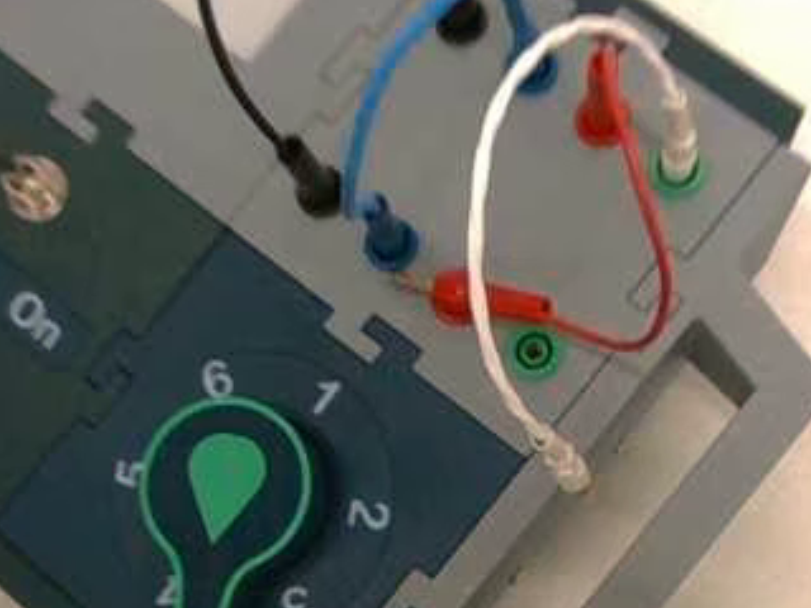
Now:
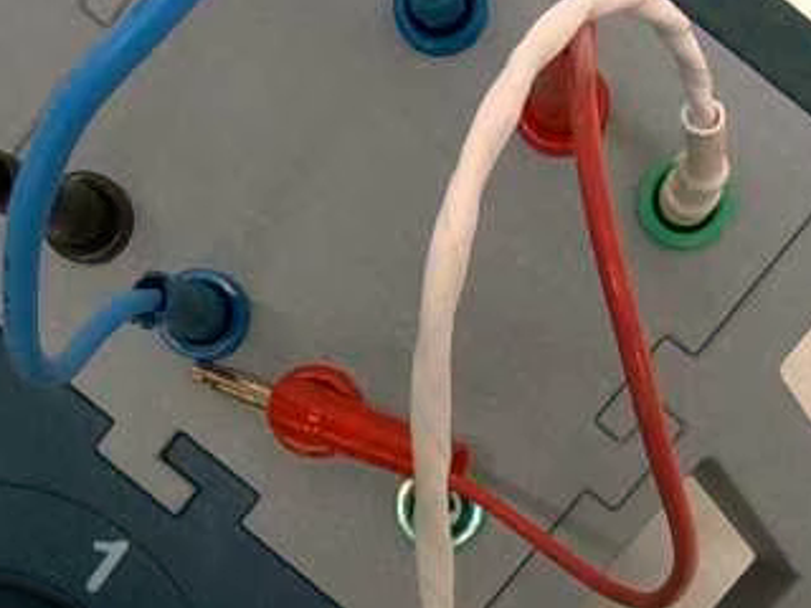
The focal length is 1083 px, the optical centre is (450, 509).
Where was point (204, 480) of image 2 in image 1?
[388, 343]
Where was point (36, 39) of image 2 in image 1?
[294, 94]
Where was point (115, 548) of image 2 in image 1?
[331, 387]
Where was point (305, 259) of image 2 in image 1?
[451, 211]
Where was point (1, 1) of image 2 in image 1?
[274, 74]
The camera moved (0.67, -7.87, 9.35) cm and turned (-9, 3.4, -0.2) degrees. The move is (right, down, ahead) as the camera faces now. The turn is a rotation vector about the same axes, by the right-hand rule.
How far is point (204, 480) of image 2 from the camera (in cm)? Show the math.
Same point in image 1: (388, 343)
Lens distortion: small
Without the rotation = (388, 343) rotated by (9, -3.4, 0.2) degrees = (320, 161)
Disparity in y = 161 - 480 = -319 px
Pixels from centre = 161 - 509 = -348 px
Depth = (focal length * move down - pixels from centre * move ahead) / disparity = (1083 * (-7.87) - (-348) * 9.35) / (-319) = (-8523.21 - (-3253.8)) / (-319) = -5269.41 / (-319) = 16.5 cm
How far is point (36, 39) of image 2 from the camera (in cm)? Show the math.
Same point in image 1: (294, 94)
Lens distortion: small
Without the rotation = (294, 94) rotated by (9, -3.4, 0.2) degrees = (215, -122)
Disparity in x = 215 - 36 = 179 px
Pixels from centre = 215 - 450 = -235 px
Depth = (focal length * move right - pixels from centre * move ahead) / disparity = (1083 * 0.67 - (-235) * 9.35) / 179 = (725.61 - (-2197.25)) / 179 = 2922.86 / 179 = 16.3 cm
